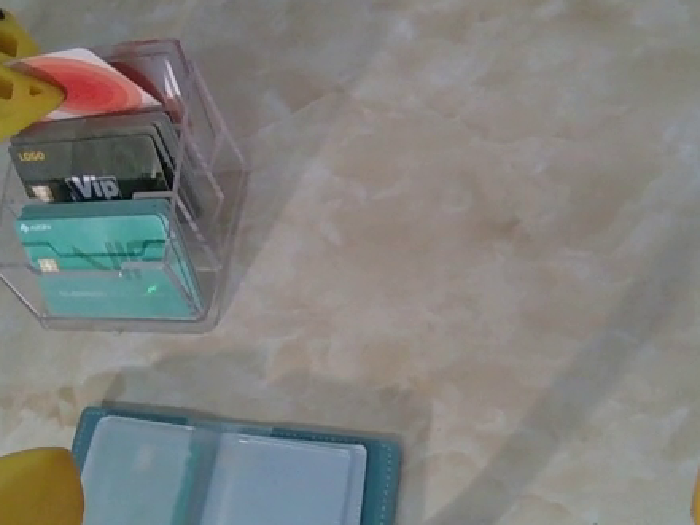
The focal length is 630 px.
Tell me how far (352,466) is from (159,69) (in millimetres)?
196

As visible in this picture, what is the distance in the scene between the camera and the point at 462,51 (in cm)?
33.2

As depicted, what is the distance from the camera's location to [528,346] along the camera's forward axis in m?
0.260

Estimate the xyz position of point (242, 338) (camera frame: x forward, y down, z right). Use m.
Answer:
(0.306, 0.036, -0.051)

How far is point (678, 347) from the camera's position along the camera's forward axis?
241 millimetres

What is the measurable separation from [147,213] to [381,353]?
0.402 feet

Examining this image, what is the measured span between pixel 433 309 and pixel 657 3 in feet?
0.641

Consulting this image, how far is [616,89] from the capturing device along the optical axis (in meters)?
0.294

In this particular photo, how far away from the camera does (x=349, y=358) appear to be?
0.931 ft

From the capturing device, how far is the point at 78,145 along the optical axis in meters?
0.306

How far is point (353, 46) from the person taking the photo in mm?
358

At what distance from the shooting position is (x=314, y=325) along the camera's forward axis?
0.296 metres

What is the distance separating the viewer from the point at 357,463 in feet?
0.840

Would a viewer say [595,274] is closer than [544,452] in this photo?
No

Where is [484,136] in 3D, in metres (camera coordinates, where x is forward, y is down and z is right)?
(0.307, -0.063, 0.067)

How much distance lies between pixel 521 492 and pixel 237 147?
0.226 meters

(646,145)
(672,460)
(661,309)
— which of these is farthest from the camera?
(646,145)

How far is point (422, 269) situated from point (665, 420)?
0.388ft

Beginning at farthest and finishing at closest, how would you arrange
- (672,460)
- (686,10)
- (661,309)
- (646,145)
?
(686,10), (646,145), (661,309), (672,460)

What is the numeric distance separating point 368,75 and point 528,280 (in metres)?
0.151

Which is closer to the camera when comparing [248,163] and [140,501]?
[140,501]

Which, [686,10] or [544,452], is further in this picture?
[686,10]

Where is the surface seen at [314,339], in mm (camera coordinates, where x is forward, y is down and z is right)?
(293, 36, -16)
